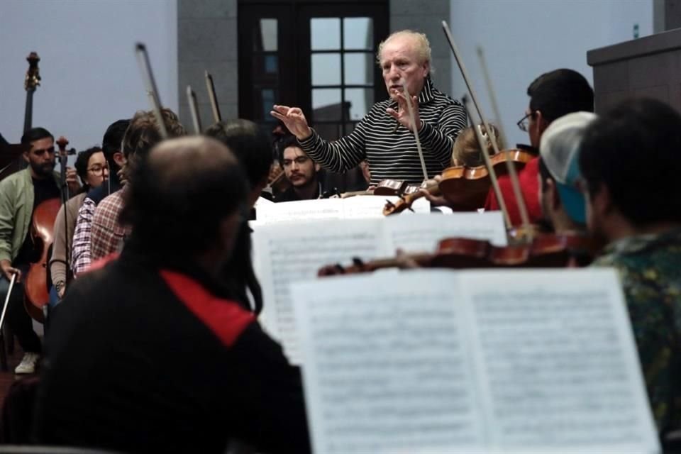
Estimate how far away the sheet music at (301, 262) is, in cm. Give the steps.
Opposite edges: (296, 219), (296, 364)
True size ≈ 24.9 cm
Size in pixels = 364 − 219 = 145 px
Focal length ≈ 2350 px
Distance = focal length × true size / size in pixels = 2350 × 24.9 / 145 = 403.6 cm
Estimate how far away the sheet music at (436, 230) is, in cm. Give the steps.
Opposite edges: (385, 234), (504, 224)
True size ≈ 20.7 cm
Size in pixels = √((504 − 385)² + (234 − 224)²) = 119 px
Distance = focal length × true size / size in pixels = 2350 × 20.7 / 119 = 408.8 cm
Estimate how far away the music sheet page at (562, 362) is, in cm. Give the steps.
Opposite edges: (467, 277), (659, 453)
True size ≈ 29.6 cm
Size in pixels = √((659 − 467)² + (453 − 277)²) = 260 px
Distance = focal length × true size / size in pixels = 2350 × 29.6 / 260 = 267.5 cm
